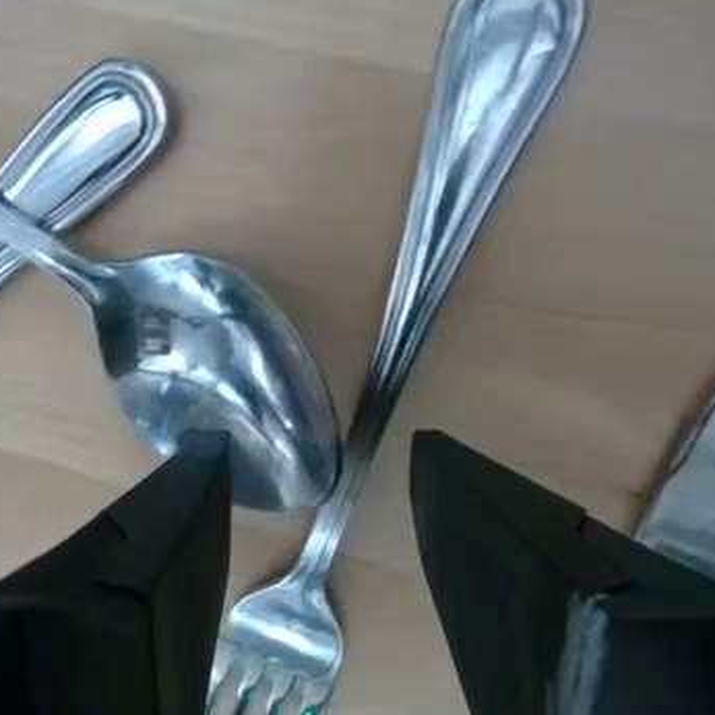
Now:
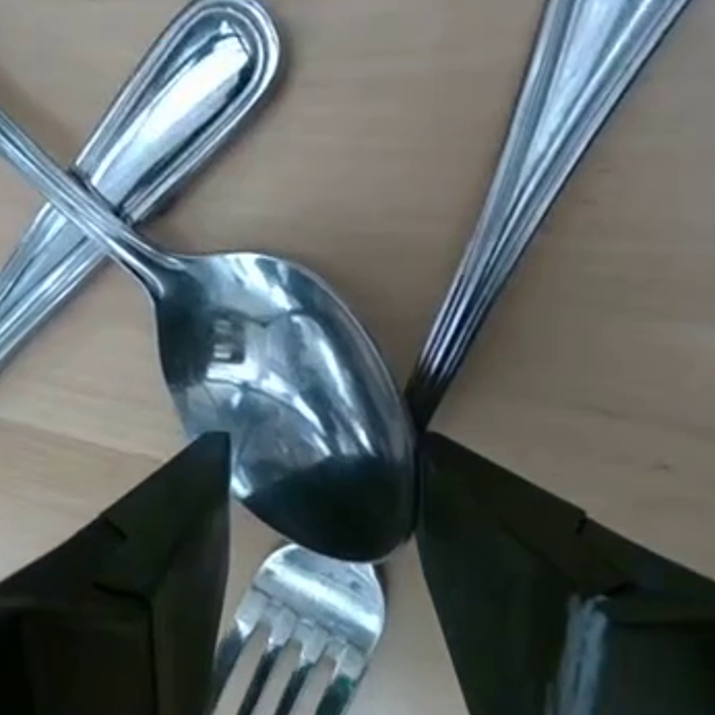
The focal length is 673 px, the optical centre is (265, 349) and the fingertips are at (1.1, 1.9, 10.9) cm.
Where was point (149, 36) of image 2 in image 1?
[58, 84]
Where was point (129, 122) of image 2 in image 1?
[39, 154]
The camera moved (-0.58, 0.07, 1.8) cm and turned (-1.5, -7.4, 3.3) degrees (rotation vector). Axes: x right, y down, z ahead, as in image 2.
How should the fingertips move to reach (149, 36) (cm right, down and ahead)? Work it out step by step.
Match in image 1: (58, 84)
Lens distortion: small
Corrected for the turn = (58, 84) rotated by (1.5, 7.4, -3.3) degrees = (133, 82)
Shift in y = 82 − 36 = 46 px
Pixels from centre = 82 − 349 = -267 px
Depth = (focal length × move down − pixels from centre × move ahead) / shift = (673 × 0.07 − (-267) × 1.8) / 46 = (47.11 − (-480.6)) / 46 = 527.71 / 46 = 11.5 cm
Right of the camera = (x − centre x) × depth / focal length = (149 − 265) × 11.5 / 673 = -2.0 cm
Down from the camera = (y − centre y) × depth / focal length = (36 − 349) × 11.5 / 673 = -5.3 cm
Offset = (right, down, depth) − fingertips = (-2.0, -5.3, 11.5) − (1.1, 1.9, 10.9) = (-3.1, -7.2, 0.6) cm
Would the fingertips close on that exact spot? no
